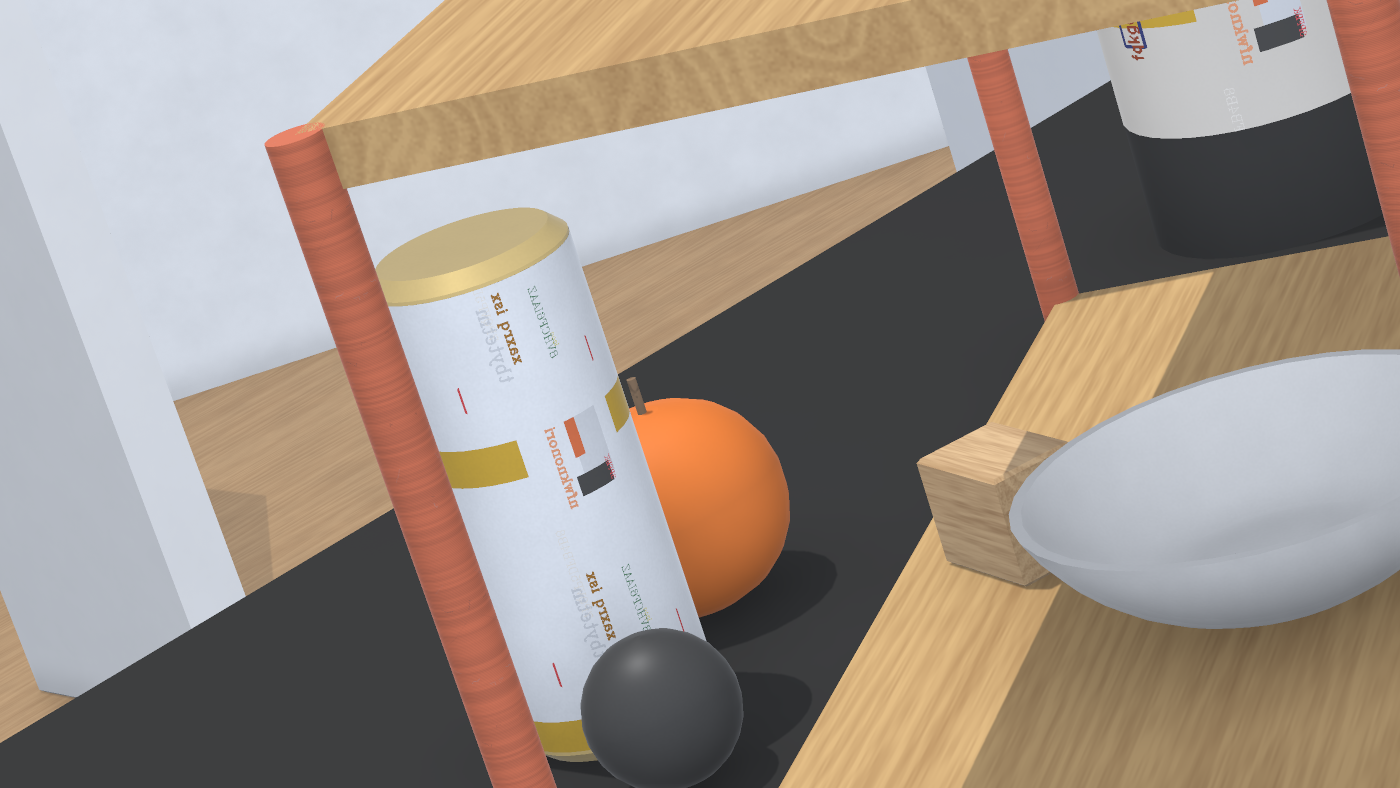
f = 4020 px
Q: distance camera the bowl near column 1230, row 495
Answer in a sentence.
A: The bowl near column 1230, row 495 sits about 998 millimeters away.
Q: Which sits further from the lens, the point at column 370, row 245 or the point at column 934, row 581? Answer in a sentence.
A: My answer is the point at column 370, row 245.
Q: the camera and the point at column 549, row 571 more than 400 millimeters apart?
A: yes
